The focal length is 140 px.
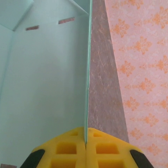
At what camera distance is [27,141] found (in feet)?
0.48

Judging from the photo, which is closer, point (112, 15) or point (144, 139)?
point (112, 15)

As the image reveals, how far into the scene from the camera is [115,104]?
47.1 centimetres

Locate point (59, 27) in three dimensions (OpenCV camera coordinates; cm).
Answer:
(-2.7, -6.4, 15.4)

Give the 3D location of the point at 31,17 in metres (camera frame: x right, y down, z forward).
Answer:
(-0.065, -0.082, 0.169)

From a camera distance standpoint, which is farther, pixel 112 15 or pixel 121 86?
pixel 121 86

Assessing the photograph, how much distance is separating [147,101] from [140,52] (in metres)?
0.18

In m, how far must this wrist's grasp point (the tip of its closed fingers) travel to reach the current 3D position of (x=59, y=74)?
0.07

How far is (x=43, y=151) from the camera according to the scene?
6.3 centimetres

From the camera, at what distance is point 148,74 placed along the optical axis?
1.542 feet

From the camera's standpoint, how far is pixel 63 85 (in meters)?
0.14

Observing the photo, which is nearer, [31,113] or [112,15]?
[31,113]

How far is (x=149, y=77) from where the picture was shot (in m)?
0.47

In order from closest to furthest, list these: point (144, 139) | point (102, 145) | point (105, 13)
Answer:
point (102, 145), point (105, 13), point (144, 139)

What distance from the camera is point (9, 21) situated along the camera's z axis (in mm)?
165

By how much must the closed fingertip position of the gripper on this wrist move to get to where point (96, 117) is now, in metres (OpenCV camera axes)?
(0.029, 0.051, 0.255)

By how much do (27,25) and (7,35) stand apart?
0.093 ft

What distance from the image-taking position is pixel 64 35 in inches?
5.91

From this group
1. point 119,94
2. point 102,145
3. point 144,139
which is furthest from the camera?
point 144,139

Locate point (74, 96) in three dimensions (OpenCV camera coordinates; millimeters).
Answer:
(-8, 11, 124)

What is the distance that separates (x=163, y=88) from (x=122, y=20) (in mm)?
267

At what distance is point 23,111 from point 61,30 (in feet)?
0.33

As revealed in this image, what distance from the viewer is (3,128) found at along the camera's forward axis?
0.16 meters

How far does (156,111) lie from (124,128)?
142mm

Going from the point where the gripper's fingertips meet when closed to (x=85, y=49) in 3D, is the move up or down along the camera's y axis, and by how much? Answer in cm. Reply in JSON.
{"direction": "up", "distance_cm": 6.6}

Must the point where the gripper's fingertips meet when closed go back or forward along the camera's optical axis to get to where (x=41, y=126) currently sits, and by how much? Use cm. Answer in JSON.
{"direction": "forward", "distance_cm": 4.7}

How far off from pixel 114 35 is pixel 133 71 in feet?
0.47
